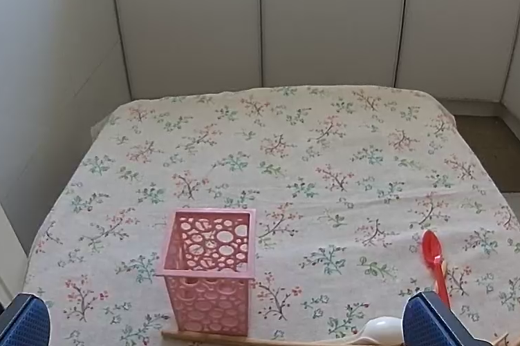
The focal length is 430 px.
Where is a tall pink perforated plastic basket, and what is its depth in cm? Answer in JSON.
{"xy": [211, 289], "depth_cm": 34.5}
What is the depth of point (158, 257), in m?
0.478
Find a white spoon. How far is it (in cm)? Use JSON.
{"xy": [384, 329], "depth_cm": 37.4}
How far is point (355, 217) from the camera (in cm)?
51.9
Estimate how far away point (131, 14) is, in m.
1.130
